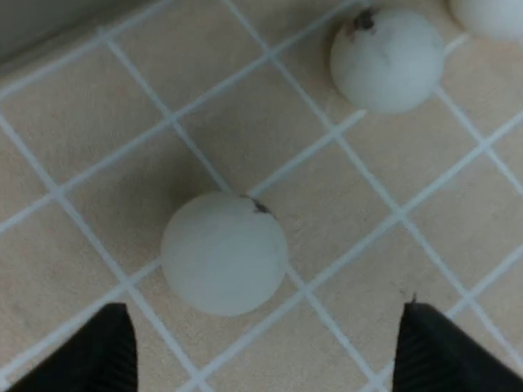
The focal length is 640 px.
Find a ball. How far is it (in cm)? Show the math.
Pixel: (243, 267)
Edges: (214, 314), (235, 196)
Apparent size = √((235 - 214)² + (314 - 196)²) = 120 px
True size ≈ 3.7 cm
Distance = focal length × true size / apparent size = 640 × 3.7 / 120 = 19.7 cm
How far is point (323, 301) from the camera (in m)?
0.230
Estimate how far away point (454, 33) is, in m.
0.280
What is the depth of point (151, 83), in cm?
23.5
